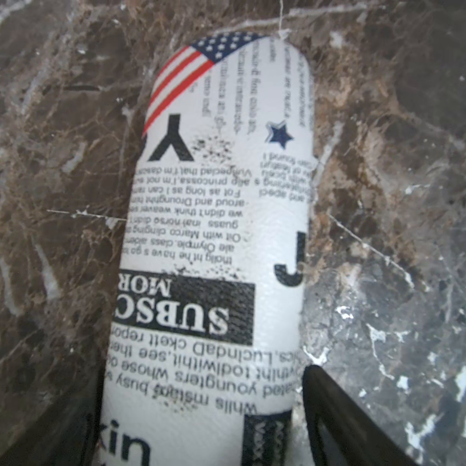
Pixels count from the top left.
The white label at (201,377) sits 6.8 centimetres from the camera.
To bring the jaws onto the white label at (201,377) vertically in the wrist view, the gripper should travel 2.5 centimetres up.
